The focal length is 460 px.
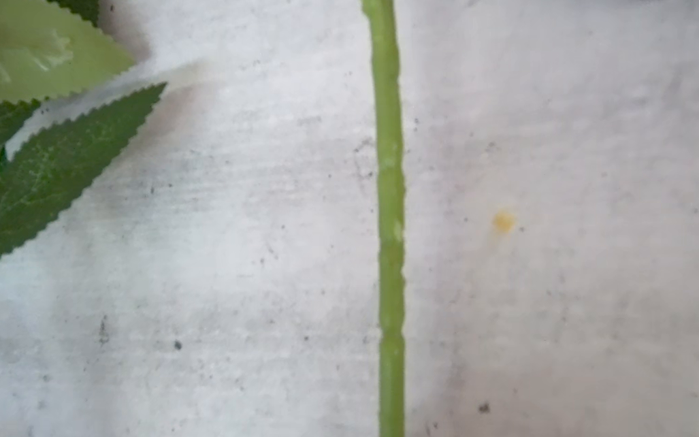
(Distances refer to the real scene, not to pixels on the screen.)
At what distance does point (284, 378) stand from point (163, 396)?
3.9cm

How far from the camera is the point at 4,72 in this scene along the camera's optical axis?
0.12m

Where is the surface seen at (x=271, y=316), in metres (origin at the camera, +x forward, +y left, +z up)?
(0.118, 0.019, -0.024)

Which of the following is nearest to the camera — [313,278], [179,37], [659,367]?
[659,367]

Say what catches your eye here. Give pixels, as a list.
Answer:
- single green stem [386, 163]

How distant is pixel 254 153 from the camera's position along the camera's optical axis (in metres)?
0.12

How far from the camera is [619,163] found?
0.09m

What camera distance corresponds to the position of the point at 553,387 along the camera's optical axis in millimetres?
89

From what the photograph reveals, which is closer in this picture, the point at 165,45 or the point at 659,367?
the point at 659,367

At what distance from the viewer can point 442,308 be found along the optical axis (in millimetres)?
101

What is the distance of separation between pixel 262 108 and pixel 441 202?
0.180ft

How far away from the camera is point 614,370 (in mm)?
85

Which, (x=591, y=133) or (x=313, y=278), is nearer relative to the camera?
(x=591, y=133)

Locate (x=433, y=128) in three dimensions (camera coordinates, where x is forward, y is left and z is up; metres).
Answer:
(0.105, -0.020, 0.019)

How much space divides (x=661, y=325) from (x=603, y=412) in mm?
20

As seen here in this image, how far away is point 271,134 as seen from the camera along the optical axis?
124 mm

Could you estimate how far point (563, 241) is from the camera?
0.300ft

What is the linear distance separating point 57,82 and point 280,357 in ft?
0.29
